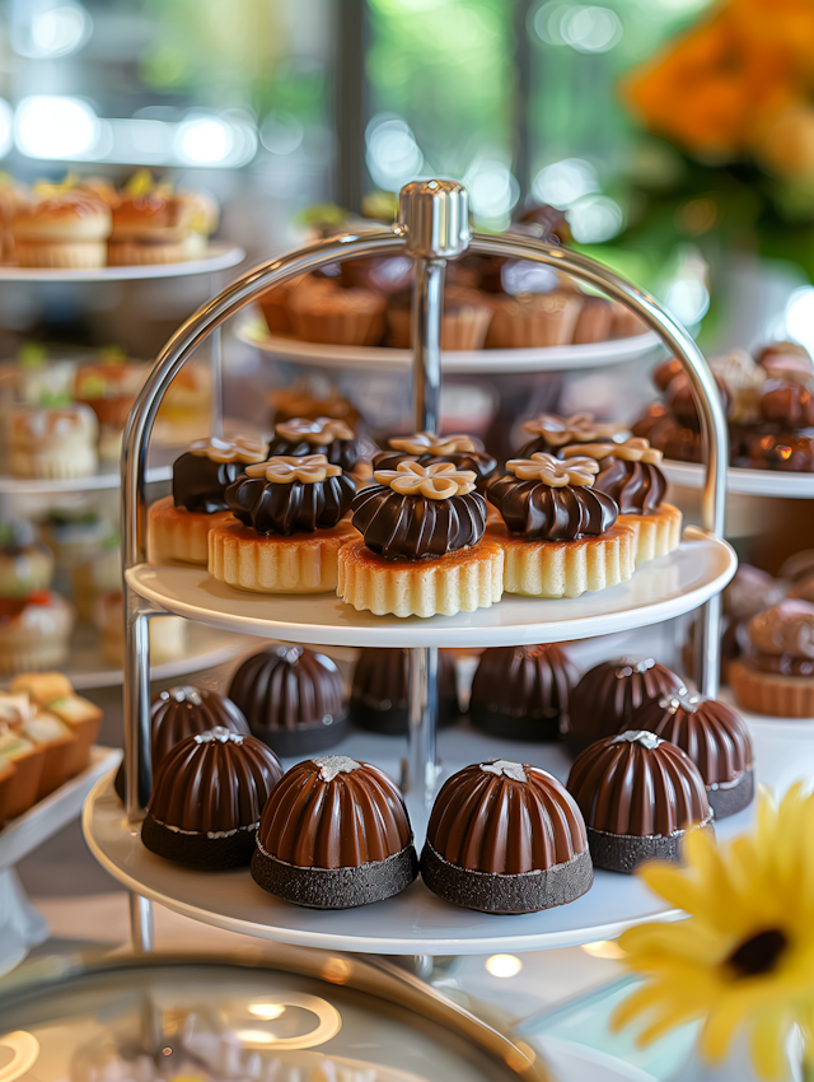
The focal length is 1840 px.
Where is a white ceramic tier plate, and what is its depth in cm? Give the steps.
Position in the image: (388, 915)
Endpoints: (98, 859), (744, 829)
Span in pixels = √((744 − 98)² + (859 − 829)²) = 647 px
Real span ≈ 20.8 cm
Distance = focal length × real span / span in pixels = 1840 × 20.8 / 647 = 59.2 cm
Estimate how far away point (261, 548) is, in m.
0.591
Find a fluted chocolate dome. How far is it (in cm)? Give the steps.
Position in the image: (210, 798)
Endpoints: (169, 858), (252, 736)
Span in pixels = √((252 − 169)² + (858 − 736)²) = 148 px
Real span ≈ 5.0 cm
Distance = focal length × real span / span in pixels = 1840 × 5.0 / 148 = 62.2 cm
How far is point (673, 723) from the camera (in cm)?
65.5
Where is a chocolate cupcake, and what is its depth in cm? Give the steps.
Position in the image: (505, 840)
Endpoints: (430, 824), (590, 861)
Span in pixels = √((590 − 430)² + (861 − 824)²) = 164 px
Real span ≈ 5.2 cm
Distance = focal length × real span / span in pixels = 1840 × 5.2 / 164 = 58.3 cm
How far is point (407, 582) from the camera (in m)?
0.568
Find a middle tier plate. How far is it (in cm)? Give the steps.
Position in the image: (467, 628)
Endpoints: (136, 592), (726, 582)
Span in pixels = √((726 − 136)² + (592 − 582)²) = 590 px
Real span ≈ 18.6 cm
Distance = focal length × real span / span in pixels = 1840 × 18.6 / 590 = 58.0 cm
